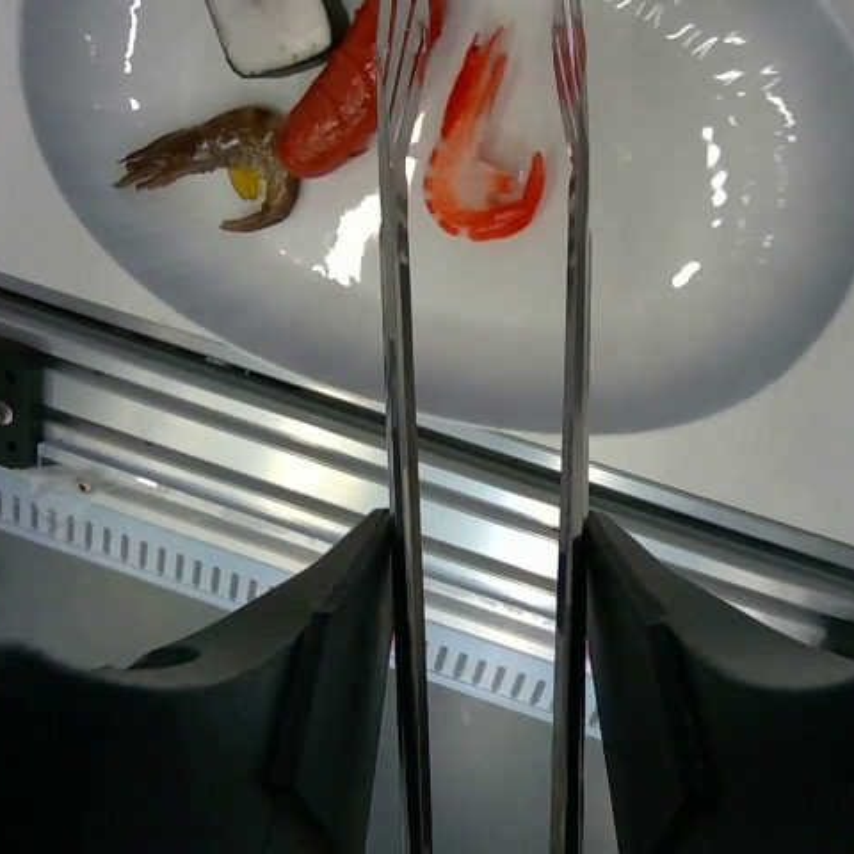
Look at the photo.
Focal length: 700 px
Input: Where, right or left, would the brown shrimp @ <233, 141> be in a top-bottom flipped copy of the picture?
Output: Left
Input: Should a rope on the white plate @ <735, 141> be pulled rightwards to centre it in the frame?
Output: No
